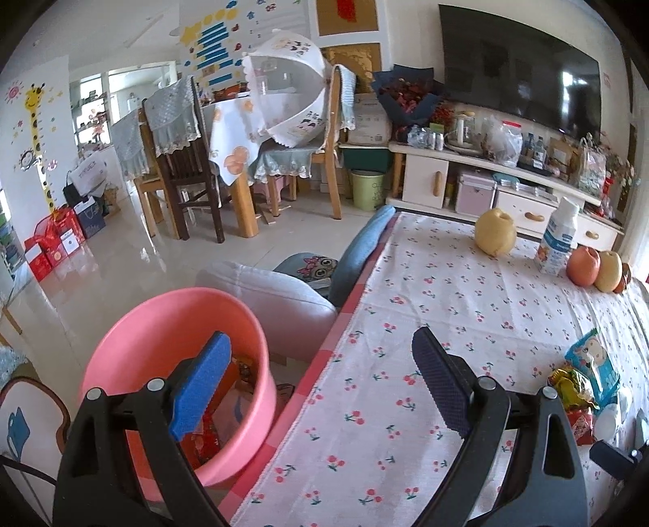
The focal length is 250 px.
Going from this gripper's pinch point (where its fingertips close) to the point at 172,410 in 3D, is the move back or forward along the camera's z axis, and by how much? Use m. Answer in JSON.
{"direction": "back", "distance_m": 0.073}

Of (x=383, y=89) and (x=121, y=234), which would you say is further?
(x=121, y=234)

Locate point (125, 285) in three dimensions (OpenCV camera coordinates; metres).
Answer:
(-1.167, 0.127, 1.151)

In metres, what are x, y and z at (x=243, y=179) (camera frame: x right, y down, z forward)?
(-0.407, -0.449, 1.217)

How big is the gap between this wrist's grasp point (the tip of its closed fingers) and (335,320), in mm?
163

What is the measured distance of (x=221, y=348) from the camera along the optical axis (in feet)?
0.327

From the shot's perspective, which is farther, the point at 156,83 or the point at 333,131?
the point at 156,83

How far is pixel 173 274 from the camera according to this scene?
1.192 metres

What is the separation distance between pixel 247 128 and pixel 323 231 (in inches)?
27.37

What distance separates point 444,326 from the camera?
10.02 inches

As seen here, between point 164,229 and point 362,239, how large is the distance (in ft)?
6.042

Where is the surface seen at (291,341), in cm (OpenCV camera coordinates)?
(-3.7, 9.9, 30.9)

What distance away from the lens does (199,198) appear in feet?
4.764

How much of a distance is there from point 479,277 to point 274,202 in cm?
144.7

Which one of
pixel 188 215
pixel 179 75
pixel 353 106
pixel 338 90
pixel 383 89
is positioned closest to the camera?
pixel 338 90

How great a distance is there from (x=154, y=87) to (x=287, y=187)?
174.38 inches

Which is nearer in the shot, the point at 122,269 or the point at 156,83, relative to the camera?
the point at 122,269

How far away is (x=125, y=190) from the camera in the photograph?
2.461 metres

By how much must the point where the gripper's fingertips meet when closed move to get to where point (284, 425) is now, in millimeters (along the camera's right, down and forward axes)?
(-31, 103, 49)

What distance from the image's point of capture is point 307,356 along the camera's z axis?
302mm

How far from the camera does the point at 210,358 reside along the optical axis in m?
0.088

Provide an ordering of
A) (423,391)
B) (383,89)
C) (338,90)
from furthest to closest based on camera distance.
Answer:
1. (383,89)
2. (338,90)
3. (423,391)

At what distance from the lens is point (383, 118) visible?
1.268 metres

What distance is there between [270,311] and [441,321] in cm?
21.3

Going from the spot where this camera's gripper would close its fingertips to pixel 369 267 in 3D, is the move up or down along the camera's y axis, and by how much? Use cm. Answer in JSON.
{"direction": "up", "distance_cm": 3.1}

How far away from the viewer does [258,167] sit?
133.8cm

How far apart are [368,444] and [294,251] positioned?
112.3 centimetres
